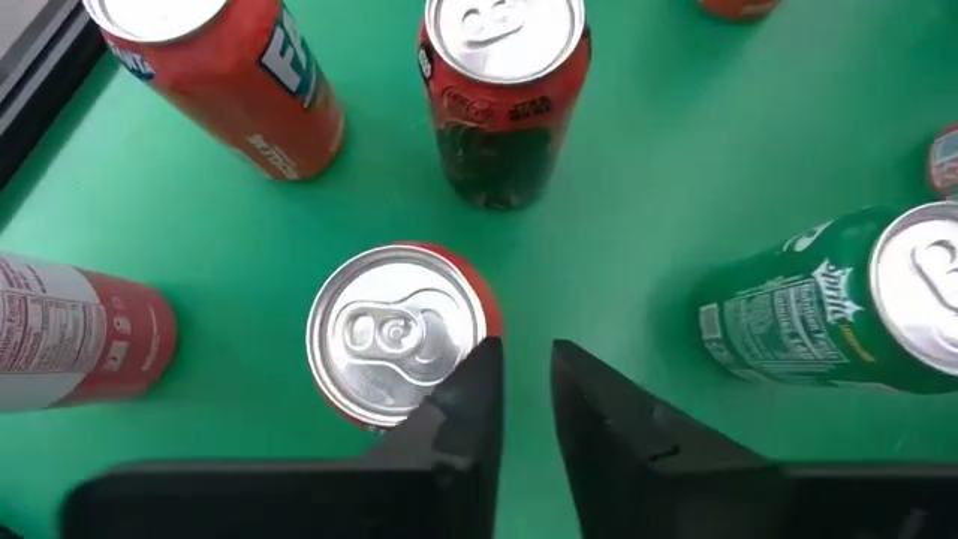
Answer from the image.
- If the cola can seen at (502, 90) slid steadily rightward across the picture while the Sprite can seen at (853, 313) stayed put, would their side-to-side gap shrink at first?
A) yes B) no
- A) yes
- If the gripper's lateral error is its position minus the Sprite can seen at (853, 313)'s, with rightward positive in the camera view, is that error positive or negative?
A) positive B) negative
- B) negative
